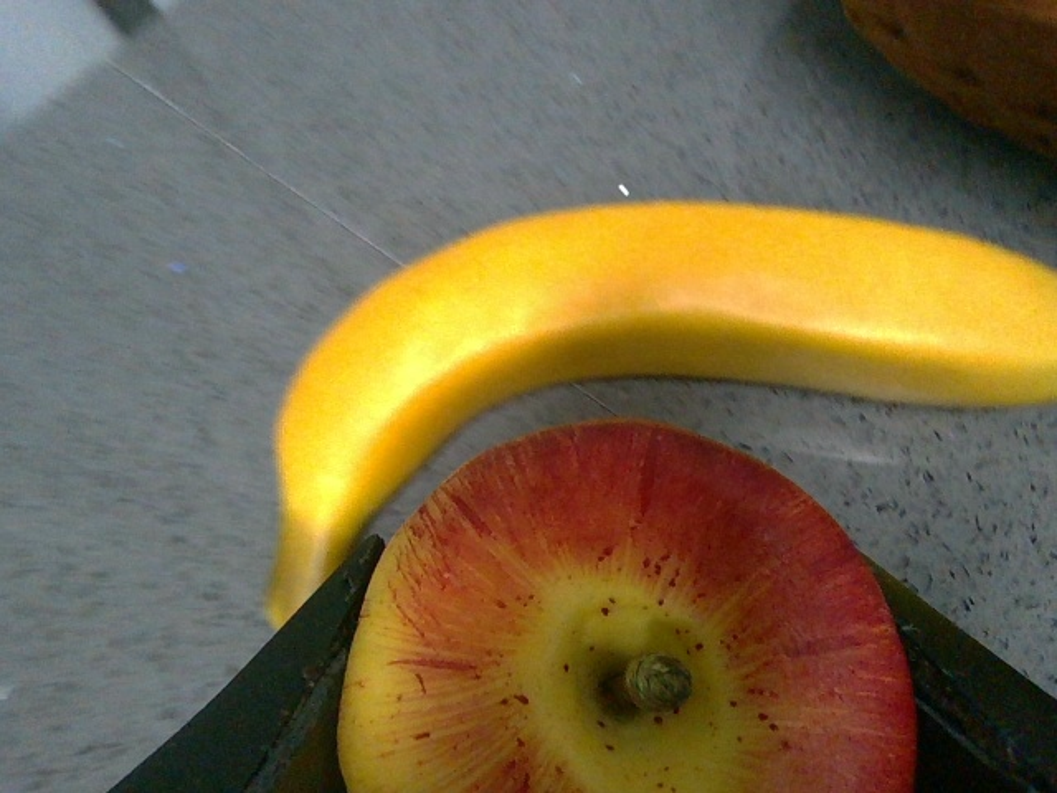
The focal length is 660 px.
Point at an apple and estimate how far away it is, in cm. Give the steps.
Location: (618, 610)
Opposite edges: (365, 606), (886, 606)
Size in the image = 886 - 365 = 521 px
Real size ≈ 5.5 cm
Distance = focal length × real size / size in the image = 660 × 5.5 / 521 = 7.0 cm
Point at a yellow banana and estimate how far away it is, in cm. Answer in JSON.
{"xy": [856, 306], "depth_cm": 13.5}
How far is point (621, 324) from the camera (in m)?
0.145
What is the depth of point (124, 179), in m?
0.249
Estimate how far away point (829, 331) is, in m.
0.136
